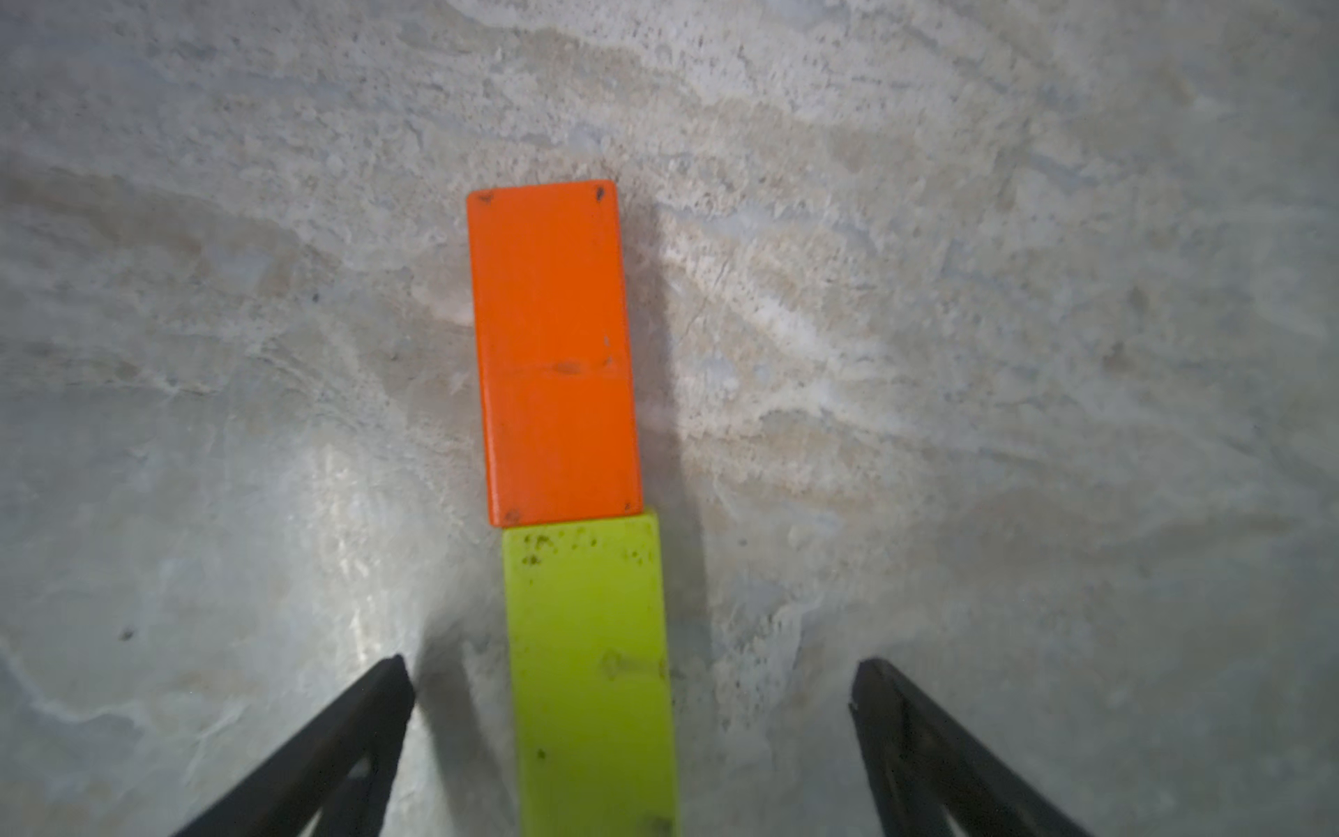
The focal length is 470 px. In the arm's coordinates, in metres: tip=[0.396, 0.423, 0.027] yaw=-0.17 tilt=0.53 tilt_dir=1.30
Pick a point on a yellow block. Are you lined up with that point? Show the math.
Yellow block: pixel (583, 570)
Going straight down, the gripper lands at: (643, 686)
Gap right in the picture ≈ -0.012 m
Gap up in the picture ≈ 0.023 m
Picture right, in the arm's axes = (cos(yaw), sin(yaw)) = (cos(-0.17), sin(-0.17)) = (0.986, -0.169)
Picture up, in the arm's axes = (-sin(yaw), cos(yaw)) = (0.169, 0.986)
Move = gap right × picture right + gap up × picture up = -0.012 × (0.986, -0.169) + 0.023 × (0.169, 0.986) = (-0.008, 0.025) m
Target = tip + move = (0.396, 0.423) + (-0.008, 0.025) = (0.388, 0.448) m
Distance to move = √((-0.008)² + 0.025²) = 0.026 m
Lined up (within 0.02 m)? 0.026 ≥ 0.02, so no
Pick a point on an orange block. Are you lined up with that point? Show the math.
Orange block: pixel (546, 259)
Going straight down, the gripper lands at: (643, 686)
Gap right in the picture ≈ -0.020 m
Gap up in the picture ≈ 0.079 m
Picture right, in the arm's axes = (cos(yaw), sin(yaw)) = (cos(-0.17), sin(-0.17)) = (0.986, -0.169)
Picture up, in the arm's axes = (-sin(yaw), cos(yaw)) = (0.169, 0.986)
Move = gap right × picture right + gap up × picture up = -0.020 × (0.986, -0.169) + 0.079 × (0.169, 0.986) = (-0.006, 0.081) m
Target = tip + move = (0.396, 0.423) + (-0.006, 0.081) = (0.390, 0.504) m
Distance to move = √((-0.006)² + 0.081²) = 0.081 m
Lined up (within 0.02 m)? 0.081 ≥ 0.02, so no
